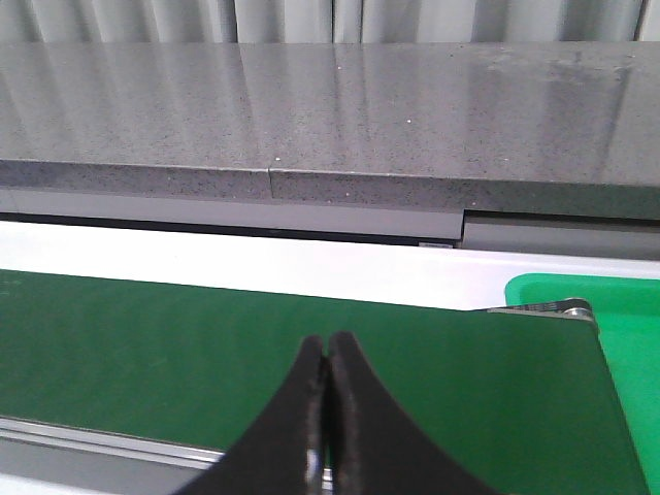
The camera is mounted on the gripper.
Which is closer: the surface at (77, 287), the surface at (597, 209)? Reply in plain English.
It looks like the surface at (77, 287) is nearer.
Which is closer: the surface at (589, 103), the surface at (163, 267)? Reply in plain English.
It looks like the surface at (163, 267) is nearer.
So how far is the surface at (589, 103) from the surface at (163, 267)? Reply in plain English.
Just about 61.6 cm.
Estimate, in the real 3D scene, the distance from the surface at (597, 209) to the surface at (270, 231). Reply in plain English.
The distance is about 37.1 cm.
What is the depth value of the surface at (270, 231)? Reply in plain English.
Around 64.2 cm.
Find out if the surface at (434, 266) is farther than 30 cm from the camera
Yes or no?
Yes.
Distance of the surface at (41, 159) from the lens? Reply in plain English.
63.1 cm from the camera.
